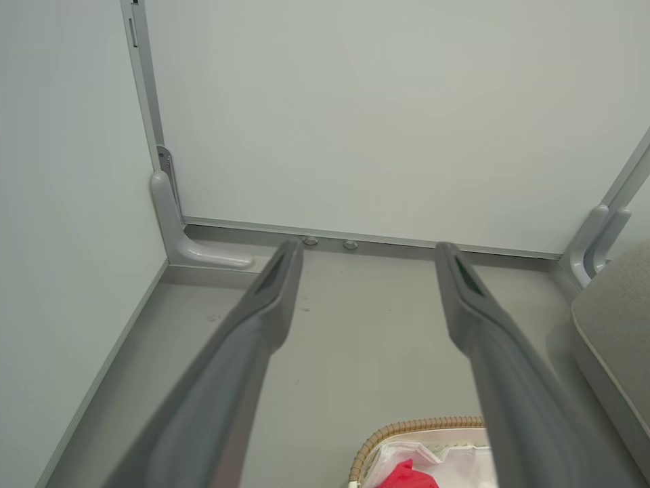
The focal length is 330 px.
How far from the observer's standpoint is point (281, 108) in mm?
590

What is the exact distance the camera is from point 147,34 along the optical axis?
52.1 centimetres

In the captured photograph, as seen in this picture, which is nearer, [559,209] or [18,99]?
[18,99]

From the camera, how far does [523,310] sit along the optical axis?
2.410ft

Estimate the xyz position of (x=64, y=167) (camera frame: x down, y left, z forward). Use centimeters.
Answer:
(-7.9, 26.6, 35.2)

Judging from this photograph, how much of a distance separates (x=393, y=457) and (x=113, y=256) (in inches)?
17.20

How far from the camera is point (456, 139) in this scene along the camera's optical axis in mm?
615

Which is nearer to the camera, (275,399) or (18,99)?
(18,99)

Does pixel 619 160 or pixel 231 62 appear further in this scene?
pixel 619 160

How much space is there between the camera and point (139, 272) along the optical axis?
542 mm

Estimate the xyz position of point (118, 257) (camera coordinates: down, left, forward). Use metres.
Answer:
(0.019, 0.283, 0.478)

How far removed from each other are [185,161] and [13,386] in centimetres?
44.9

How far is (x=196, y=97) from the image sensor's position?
581 mm

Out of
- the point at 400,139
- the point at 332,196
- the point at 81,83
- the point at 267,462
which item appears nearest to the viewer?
the point at 81,83

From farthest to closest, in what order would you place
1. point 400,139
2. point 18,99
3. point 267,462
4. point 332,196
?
point 332,196 → point 400,139 → point 267,462 → point 18,99

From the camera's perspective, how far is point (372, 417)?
52.8cm

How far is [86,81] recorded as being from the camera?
0.364 meters

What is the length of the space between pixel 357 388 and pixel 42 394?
0.415 metres

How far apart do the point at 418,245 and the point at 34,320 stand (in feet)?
2.237

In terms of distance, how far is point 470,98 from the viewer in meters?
0.566

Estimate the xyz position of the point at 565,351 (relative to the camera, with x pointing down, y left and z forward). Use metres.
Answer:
(0.229, -0.509, 0.644)

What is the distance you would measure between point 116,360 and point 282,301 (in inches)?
24.00
